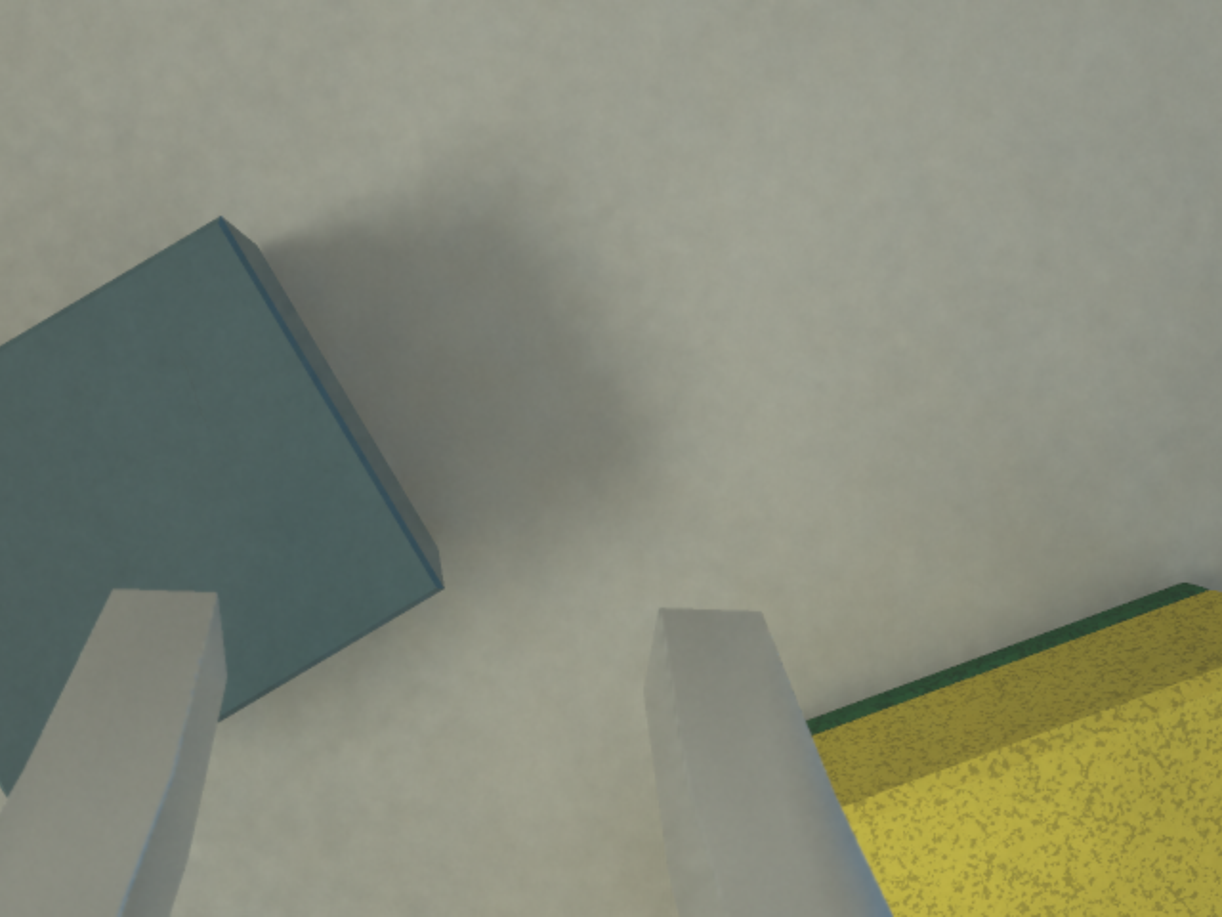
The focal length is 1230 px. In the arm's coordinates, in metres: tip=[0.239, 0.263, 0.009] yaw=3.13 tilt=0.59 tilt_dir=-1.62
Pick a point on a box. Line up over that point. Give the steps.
Box: pixel (130, 491)
Where the gripper would land: (424, 518)
Gap right in the image ≈ -0.038 m
Gap up in the image ≈ 0.007 m
Image right, in the arm's axes = (cos(yaw), sin(yaw)) = (cos(3.13), sin(3.13)) = (-1.000, 0.012)
Image up, in the arm's axes = (-sin(yaw), cos(yaw)) = (-0.012, -1.000)
Move = gap right × image right + gap up × image up = -0.038 × (-1.000, 0.012) + 0.007 × (-0.012, -1.000) = (0.038, -0.007) m
Goal = tip + move = (0.239, 0.263) + (0.038, -0.007) = (0.277, 0.256) m
Distance to move = √(0.038² + (-0.007)²) = 0.039 m
Lined up already (within 0.02 m)? 0.039 ≥ 0.02, so no
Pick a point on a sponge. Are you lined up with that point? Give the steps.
Sponge: pixel (1077, 770)
Where the gripper would land: (424, 518)
Gap right in the image ≈ 0.089 m
Gap up in the image ≈ -0.027 m
Image right, in the arm's axes = (cos(yaw), sin(yaw)) = (cos(3.13), sin(3.13)) = (-1.000, 0.012)
Image up, in the arm's axes = (-sin(yaw), cos(yaw)) = (-0.012, -1.000)
Move = gap right × image right + gap up × image up = 0.089 × (-1.000, 0.012) + (-0.027) × (-0.012, -1.000) = (-0.089, 0.028) m
Goal = tip + move = (0.239, 0.263) + (-0.089, 0.028) = (0.150, 0.291) m
Distance to move = √((-0.089)² + 0.028²) = 0.093 m
Lined up (within 0.02 m)? 0.093 ≥ 0.02, so no
